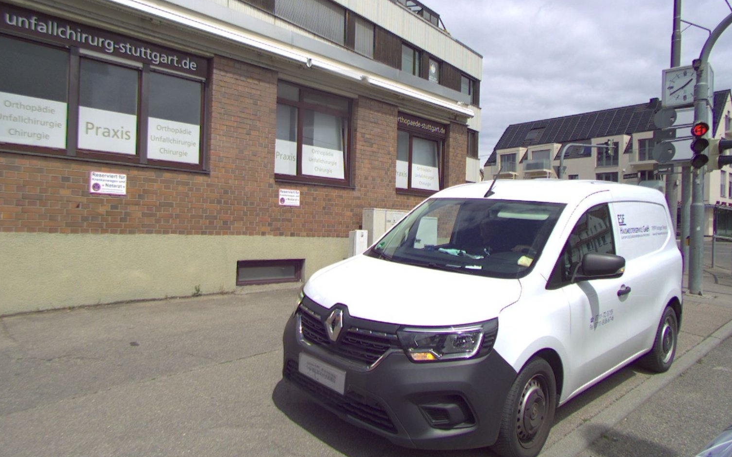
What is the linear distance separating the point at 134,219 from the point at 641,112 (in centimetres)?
5333

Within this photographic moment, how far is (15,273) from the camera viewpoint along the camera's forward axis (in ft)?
18.4

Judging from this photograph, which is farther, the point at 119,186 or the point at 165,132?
the point at 165,132

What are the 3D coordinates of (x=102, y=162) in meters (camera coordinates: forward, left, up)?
(6.30, 3.60, 0.88)

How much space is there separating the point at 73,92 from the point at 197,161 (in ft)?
6.45

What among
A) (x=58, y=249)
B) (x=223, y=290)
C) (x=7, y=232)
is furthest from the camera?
(x=223, y=290)

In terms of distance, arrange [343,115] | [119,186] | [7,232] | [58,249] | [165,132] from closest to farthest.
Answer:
[7,232]
[58,249]
[119,186]
[165,132]
[343,115]

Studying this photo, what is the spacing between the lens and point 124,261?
6.55m

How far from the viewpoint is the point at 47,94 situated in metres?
5.91

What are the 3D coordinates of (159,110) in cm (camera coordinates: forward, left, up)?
(699, 311, 171)

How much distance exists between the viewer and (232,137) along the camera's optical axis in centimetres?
773

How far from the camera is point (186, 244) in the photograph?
719cm

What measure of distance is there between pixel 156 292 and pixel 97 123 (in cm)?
246

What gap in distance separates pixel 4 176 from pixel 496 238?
5.73 m

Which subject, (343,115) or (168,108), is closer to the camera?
(168,108)

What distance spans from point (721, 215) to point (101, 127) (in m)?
49.9

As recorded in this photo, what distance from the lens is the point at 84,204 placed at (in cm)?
616

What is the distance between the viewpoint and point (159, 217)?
22.7 ft

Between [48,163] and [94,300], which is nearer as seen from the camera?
[48,163]

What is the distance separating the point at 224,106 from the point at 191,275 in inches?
105

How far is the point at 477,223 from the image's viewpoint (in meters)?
5.15

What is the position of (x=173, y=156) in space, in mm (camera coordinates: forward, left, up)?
(7193, 2965, 1076)

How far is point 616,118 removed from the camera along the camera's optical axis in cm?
5074
